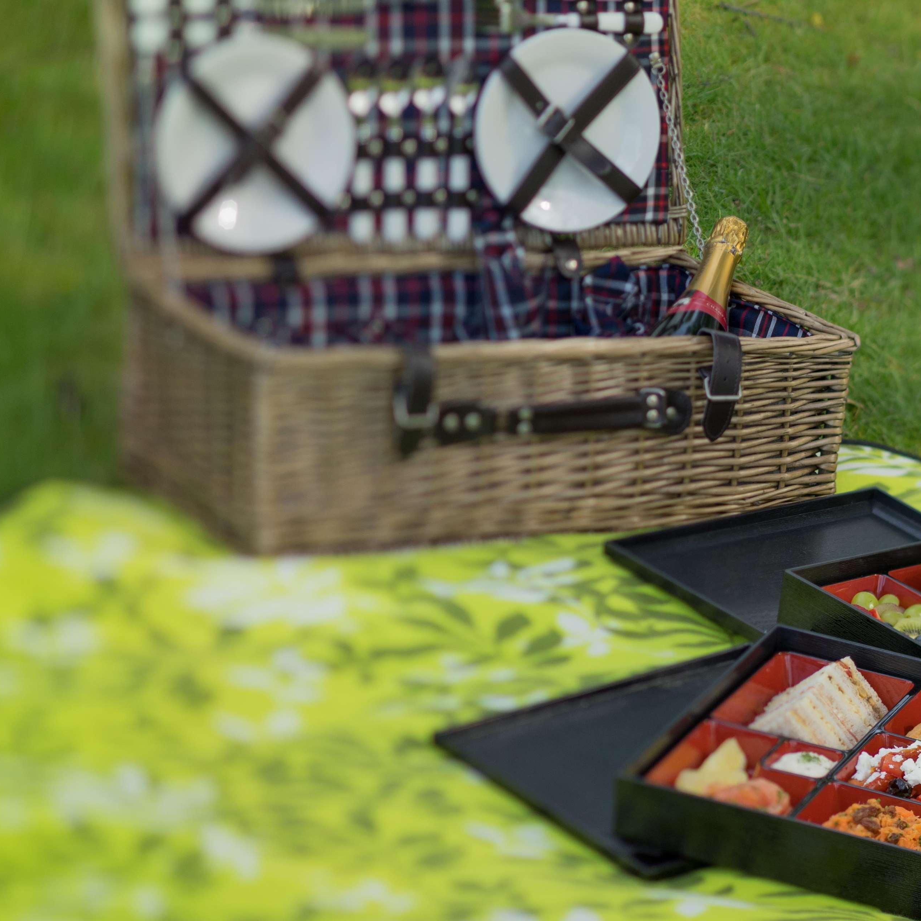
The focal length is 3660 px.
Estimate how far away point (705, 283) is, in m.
3.91
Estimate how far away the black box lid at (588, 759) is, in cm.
366.6
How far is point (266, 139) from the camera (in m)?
3.50
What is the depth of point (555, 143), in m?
3.85
